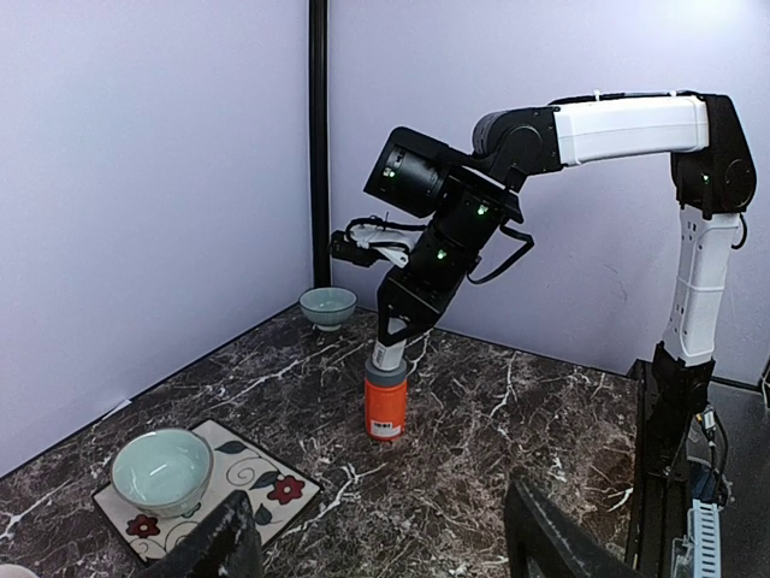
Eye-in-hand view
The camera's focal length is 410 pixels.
Relative to my fingers, the orange bottle located at x=386, y=385 is on my right.
Only counting the approach direction, the flower-patterned square plate located at x=279, y=490 is forward of the fingertip plane by 23.4 centimetres.
The distance from the camera to the orange bottle located at x=386, y=385 is 48.5 centimetres.
